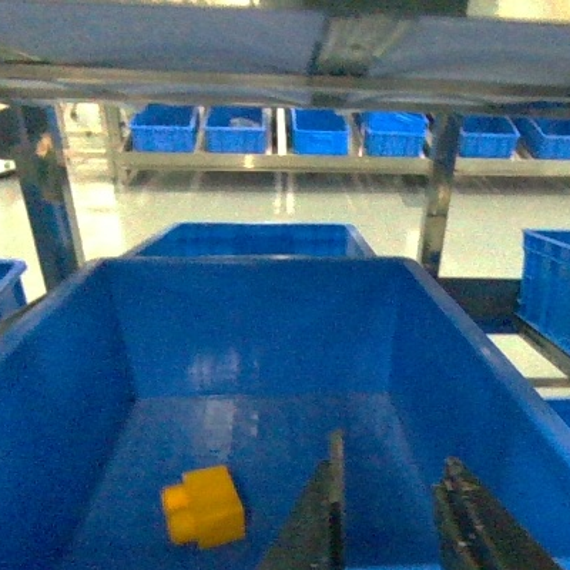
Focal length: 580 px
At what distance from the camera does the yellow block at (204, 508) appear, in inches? around 18 in
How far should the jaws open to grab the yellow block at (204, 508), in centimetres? around 6 cm
